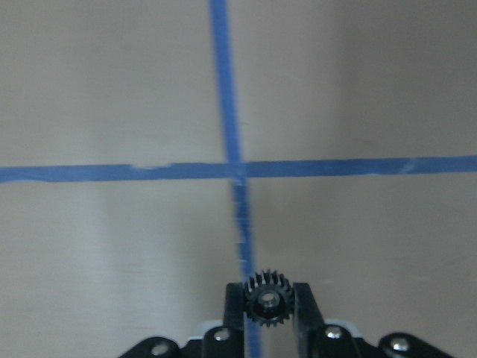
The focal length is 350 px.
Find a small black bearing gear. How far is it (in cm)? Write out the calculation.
Pixel: (269, 291)
Edges: (245, 298), (293, 298)
Span in pixels = 293 − 245 = 48 px
Real span ≈ 2.0 cm
Depth = focal length × real span ÷ span in pixels = 350 × 2.0 ÷ 48 = 14.6 cm
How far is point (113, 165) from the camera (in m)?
0.213
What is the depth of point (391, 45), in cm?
19.6
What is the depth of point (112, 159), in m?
0.212
